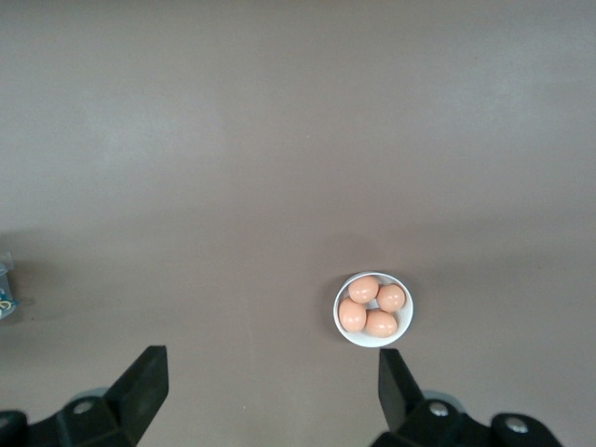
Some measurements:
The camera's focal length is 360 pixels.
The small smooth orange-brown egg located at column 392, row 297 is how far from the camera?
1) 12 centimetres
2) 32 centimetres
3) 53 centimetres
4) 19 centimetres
3
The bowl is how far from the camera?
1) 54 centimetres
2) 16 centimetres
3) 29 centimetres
1
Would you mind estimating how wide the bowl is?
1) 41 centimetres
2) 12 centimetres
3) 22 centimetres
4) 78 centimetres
2
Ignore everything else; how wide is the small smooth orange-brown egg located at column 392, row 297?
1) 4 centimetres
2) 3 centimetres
1
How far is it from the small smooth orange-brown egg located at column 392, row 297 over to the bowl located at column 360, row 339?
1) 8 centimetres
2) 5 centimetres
1
